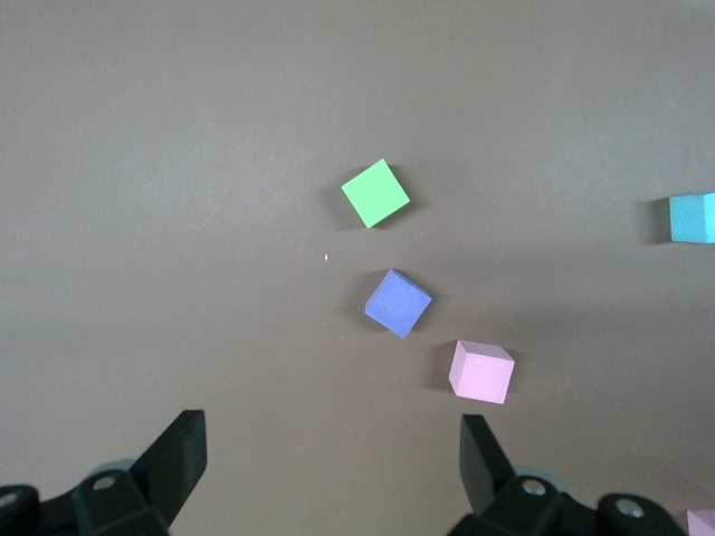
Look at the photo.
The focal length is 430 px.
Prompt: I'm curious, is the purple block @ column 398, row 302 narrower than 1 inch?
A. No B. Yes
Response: A. No

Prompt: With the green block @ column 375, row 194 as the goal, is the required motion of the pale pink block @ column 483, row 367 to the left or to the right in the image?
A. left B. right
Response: A. left

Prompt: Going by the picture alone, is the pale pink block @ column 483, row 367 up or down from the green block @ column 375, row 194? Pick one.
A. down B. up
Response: A. down

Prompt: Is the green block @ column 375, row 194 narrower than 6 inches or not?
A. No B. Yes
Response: B. Yes

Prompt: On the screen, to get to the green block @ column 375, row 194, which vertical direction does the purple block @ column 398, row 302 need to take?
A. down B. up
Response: B. up

